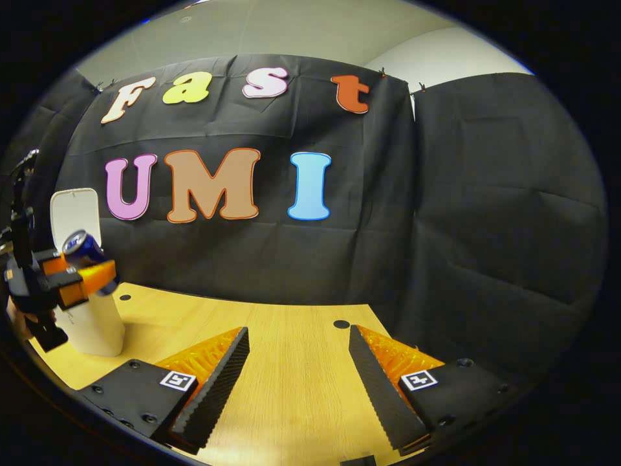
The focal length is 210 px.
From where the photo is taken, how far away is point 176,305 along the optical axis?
0.623m

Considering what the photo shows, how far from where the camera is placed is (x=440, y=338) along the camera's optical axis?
2.025 ft

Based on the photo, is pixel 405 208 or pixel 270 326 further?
pixel 405 208

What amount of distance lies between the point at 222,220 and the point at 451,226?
2.711ft

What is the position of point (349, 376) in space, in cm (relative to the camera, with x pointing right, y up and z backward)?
(10.3, -37.7, -38.8)

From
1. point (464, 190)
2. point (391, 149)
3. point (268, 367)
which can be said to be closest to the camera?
point (268, 367)

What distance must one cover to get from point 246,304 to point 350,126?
0.872 m

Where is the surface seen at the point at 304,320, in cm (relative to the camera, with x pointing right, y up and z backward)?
(-1.6, -32.9, -65.6)

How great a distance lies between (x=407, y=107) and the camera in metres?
0.723

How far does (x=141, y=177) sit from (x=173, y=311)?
61.9 cm

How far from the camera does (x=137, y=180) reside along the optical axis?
0.630 metres

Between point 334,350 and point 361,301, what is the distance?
377mm

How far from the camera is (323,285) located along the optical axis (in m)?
0.807

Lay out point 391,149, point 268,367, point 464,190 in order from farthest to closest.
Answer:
point 391,149 > point 464,190 > point 268,367

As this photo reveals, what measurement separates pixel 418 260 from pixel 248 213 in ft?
2.265

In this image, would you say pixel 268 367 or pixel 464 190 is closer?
pixel 268 367

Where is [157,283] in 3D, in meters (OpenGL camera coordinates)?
(-0.663, -0.235, -0.725)

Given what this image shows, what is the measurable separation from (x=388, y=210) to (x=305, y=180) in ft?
1.101

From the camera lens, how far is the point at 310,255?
0.780 metres

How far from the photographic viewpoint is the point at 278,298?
0.797m

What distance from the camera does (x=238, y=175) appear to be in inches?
27.75

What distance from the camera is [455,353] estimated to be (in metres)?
0.530
